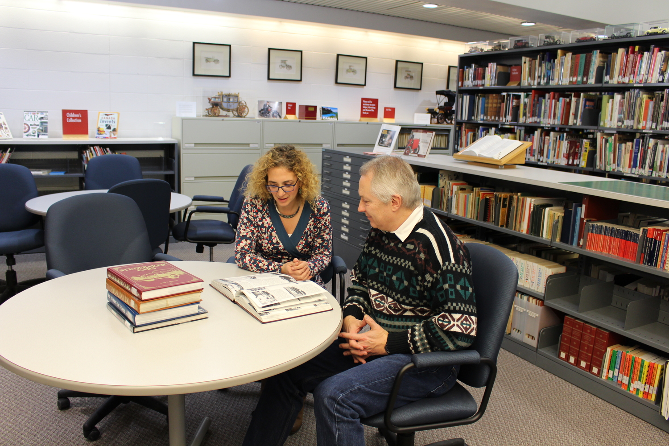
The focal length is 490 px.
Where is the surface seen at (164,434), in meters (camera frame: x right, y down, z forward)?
(-0.76, 0.94, 2.18)

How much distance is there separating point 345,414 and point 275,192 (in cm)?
104

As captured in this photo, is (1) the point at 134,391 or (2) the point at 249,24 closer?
(1) the point at 134,391

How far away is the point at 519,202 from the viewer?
3010 mm

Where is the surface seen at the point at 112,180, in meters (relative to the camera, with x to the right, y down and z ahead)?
(-1.97, -0.38, 4.32)

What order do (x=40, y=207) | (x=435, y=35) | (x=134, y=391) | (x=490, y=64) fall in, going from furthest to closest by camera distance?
(x=435, y=35), (x=490, y=64), (x=40, y=207), (x=134, y=391)

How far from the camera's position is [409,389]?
5.18ft

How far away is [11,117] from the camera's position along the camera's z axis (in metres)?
5.10

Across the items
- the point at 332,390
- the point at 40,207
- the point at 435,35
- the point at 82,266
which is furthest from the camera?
the point at 435,35

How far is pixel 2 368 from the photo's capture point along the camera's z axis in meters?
2.68

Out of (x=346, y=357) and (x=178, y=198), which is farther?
(x=178, y=198)

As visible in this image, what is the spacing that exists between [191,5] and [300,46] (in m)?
1.49

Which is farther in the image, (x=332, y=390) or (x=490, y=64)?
(x=490, y=64)

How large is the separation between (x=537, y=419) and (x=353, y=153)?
2515 mm

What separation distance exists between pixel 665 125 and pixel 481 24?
12.0 ft

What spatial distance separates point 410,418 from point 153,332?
2.74ft

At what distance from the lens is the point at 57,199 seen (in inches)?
140

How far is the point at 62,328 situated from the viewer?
1456 millimetres

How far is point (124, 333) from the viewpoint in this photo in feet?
4.75

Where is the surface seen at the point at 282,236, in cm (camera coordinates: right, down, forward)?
(-24, 6, 227)

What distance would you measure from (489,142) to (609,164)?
1.88 m

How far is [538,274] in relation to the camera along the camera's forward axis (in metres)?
2.90

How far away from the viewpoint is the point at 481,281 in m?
1.75
